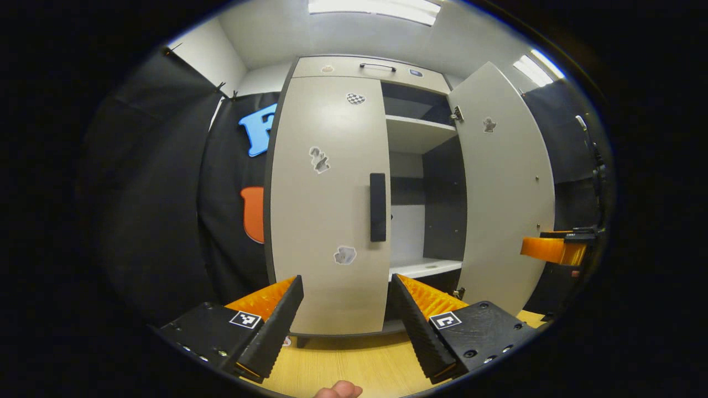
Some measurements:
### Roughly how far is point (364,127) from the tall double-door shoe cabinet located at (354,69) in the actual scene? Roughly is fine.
0.24 m.

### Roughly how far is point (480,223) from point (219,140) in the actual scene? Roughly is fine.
1.07 m.

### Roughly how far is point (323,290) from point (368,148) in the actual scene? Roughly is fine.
0.34 m.

